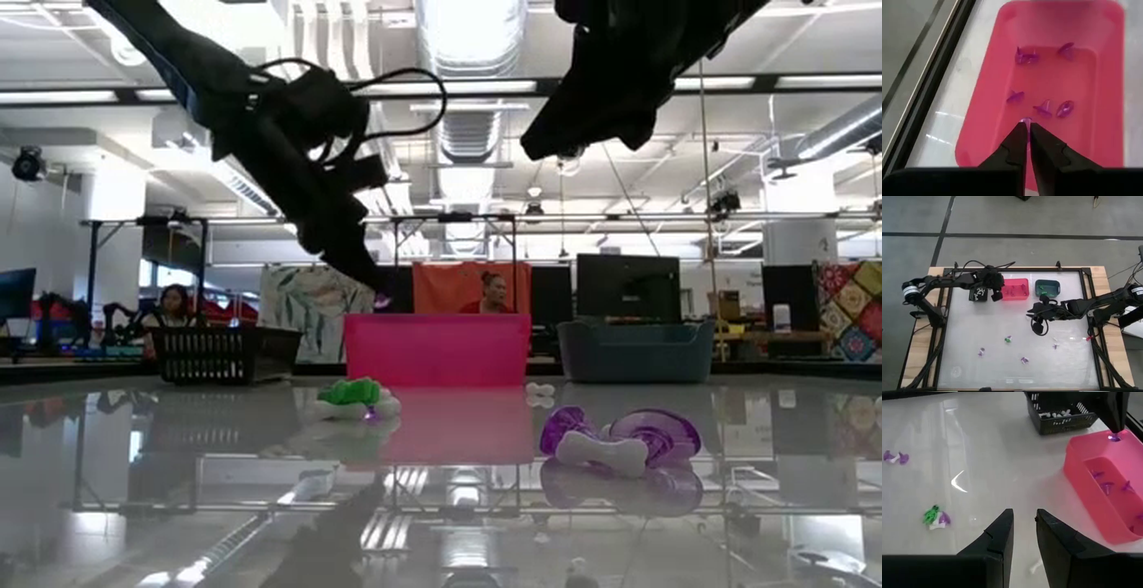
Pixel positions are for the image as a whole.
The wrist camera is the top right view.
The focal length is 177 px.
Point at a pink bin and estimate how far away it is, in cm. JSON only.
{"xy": [1108, 86], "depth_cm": 17.5}
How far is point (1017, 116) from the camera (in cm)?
21.2
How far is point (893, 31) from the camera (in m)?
1.677
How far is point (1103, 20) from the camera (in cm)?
18.5
